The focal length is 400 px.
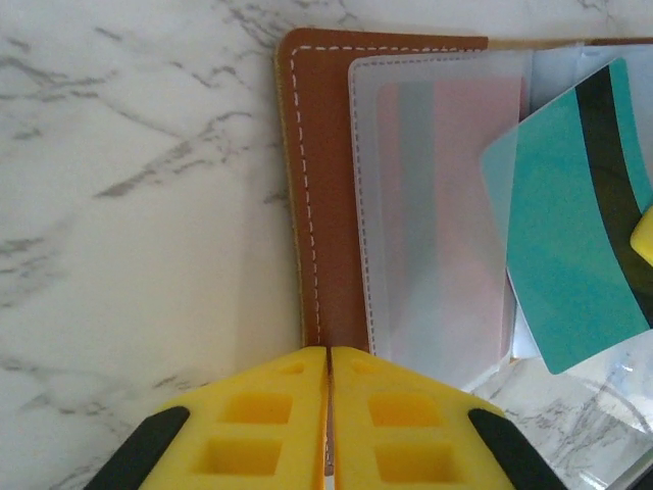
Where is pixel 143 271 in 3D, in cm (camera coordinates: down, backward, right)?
(0.5, -6.9, -3.1)

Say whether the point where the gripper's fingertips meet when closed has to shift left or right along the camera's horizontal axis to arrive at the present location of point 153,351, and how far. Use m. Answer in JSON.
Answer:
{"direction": "left", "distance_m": 0.033}

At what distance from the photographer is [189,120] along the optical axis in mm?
67

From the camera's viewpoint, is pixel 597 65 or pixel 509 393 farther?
pixel 509 393

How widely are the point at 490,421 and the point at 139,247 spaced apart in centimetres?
6.3

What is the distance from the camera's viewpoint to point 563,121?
0.348 feet

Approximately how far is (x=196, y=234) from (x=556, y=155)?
0.097 metres

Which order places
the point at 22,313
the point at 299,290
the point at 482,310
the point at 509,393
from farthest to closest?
1. the point at 509,393
2. the point at 482,310
3. the point at 299,290
4. the point at 22,313

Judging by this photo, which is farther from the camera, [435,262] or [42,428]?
[435,262]

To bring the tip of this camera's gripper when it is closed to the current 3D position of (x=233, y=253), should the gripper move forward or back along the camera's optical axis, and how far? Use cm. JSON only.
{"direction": "back", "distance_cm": 1.8}

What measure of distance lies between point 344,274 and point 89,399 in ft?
0.174

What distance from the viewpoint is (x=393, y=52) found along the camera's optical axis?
0.267ft

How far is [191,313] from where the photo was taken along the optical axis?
76 mm

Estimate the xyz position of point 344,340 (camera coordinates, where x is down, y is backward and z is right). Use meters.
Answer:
(0.022, -0.092, 0.004)

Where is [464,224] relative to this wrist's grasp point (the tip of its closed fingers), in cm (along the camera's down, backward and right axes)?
(-3.5, -0.8, 3.5)

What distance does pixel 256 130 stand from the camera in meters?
0.074

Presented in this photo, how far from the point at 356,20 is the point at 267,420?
0.079m

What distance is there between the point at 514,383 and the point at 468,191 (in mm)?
93

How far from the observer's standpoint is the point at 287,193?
0.263ft

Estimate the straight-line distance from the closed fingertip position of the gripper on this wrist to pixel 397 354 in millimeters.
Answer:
19

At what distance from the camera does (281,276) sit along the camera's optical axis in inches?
3.32

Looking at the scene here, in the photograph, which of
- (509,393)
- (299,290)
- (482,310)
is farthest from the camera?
(509,393)

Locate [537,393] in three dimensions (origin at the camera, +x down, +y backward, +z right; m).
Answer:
(0.063, -0.166, 0.089)

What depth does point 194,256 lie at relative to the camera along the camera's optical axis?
0.073 m

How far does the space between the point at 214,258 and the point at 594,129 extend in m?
0.107

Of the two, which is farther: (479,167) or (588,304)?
(588,304)

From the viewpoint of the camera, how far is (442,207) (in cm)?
9.7
